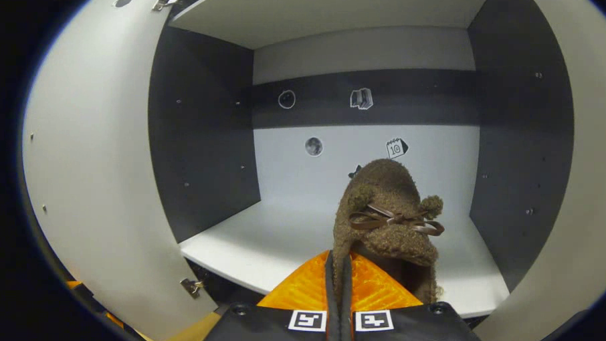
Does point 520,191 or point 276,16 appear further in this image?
point 276,16

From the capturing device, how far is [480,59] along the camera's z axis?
226 mm

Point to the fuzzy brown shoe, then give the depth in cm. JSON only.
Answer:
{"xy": [387, 210], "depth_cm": 13.9}

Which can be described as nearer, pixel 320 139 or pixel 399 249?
pixel 399 249

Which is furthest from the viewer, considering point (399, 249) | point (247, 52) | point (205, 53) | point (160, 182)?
point (247, 52)

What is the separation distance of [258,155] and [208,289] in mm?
379

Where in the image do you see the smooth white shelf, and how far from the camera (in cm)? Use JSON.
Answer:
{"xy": [257, 250], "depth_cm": 33.1}

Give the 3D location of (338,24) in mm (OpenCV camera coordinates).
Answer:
(58, -335, 335)

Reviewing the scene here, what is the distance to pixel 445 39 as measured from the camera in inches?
10.82

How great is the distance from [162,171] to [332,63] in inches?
15.68

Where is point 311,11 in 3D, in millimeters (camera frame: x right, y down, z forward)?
(-1, -319, 282)

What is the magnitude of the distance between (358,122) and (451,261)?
1.092 ft

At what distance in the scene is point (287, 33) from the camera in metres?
0.382

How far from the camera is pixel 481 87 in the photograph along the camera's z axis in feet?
0.832

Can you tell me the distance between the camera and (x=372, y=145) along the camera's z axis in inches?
16.12

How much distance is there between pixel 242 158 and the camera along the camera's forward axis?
1.627ft

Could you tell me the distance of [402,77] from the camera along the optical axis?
343 millimetres

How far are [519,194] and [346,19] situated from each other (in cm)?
44.1

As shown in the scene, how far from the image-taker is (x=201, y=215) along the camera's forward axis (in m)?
0.382
